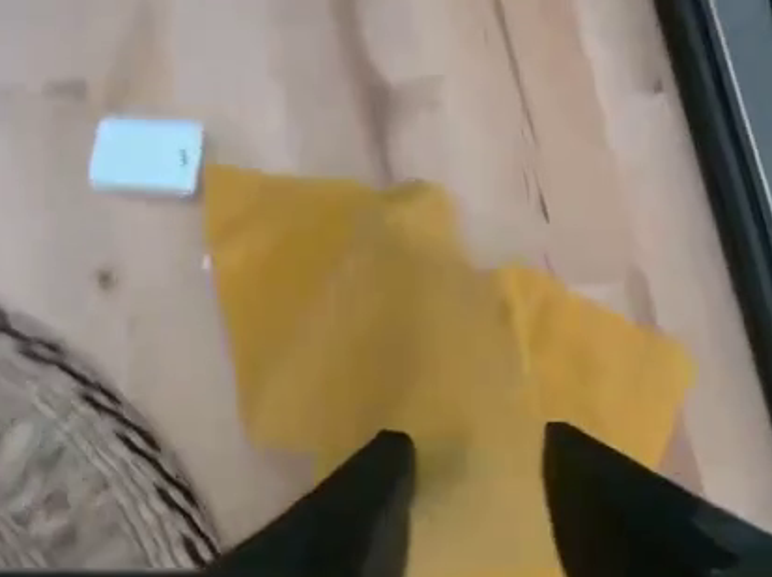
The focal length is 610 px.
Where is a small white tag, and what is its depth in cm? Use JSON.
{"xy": [148, 154], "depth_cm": 28.2}
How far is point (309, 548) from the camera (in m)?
0.06
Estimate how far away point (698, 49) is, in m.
0.34
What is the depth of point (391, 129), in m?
0.31
